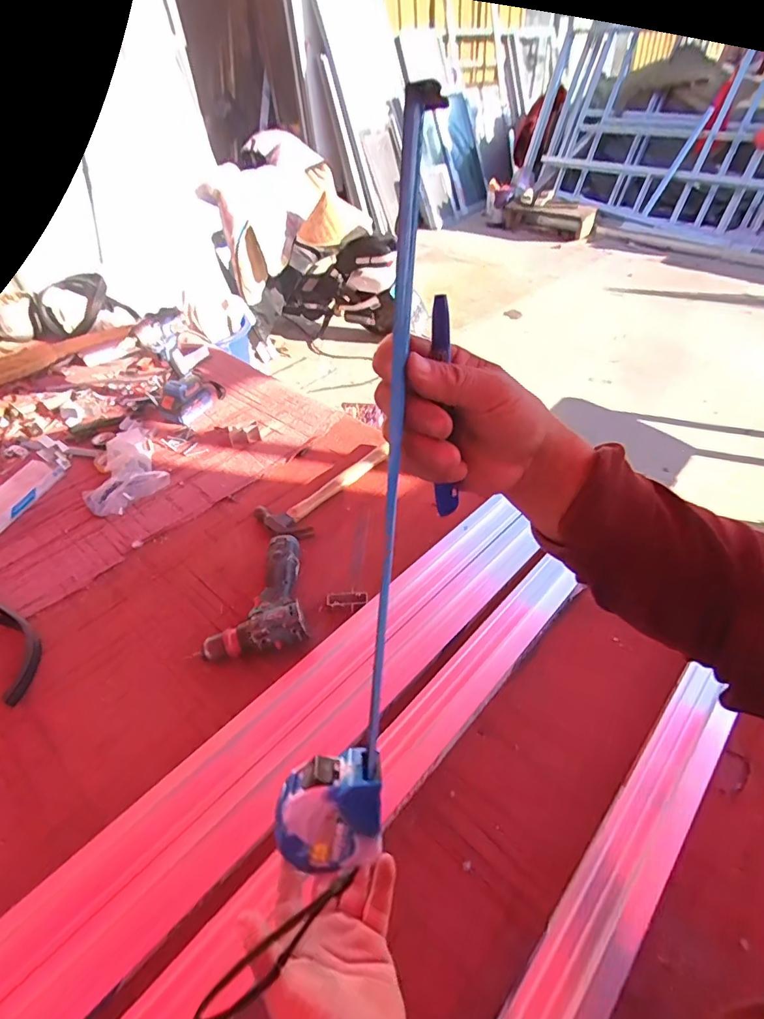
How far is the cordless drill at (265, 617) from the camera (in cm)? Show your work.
Opposite edges: (293, 535), (210, 662)
Real size ≈ 24.4 cm
Size in the image = sqrt((293 - 210)^2 + (662 - 535)^2) = 152 px
Focal length ≈ 480 px
Depth = focal length * real size / size in the image = 480 * 24.4 / 152 = 77.1 cm
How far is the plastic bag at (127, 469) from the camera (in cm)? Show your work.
Opposite edges: (83, 495), (154, 451)
Real size ≈ 17.6 cm
Size in the image = sqrt((154 - 83)^2 + (495 - 451)^2) = 84 px
Depth = focal length * real size / size in the image = 480 * 17.6 / 84 = 100.6 cm
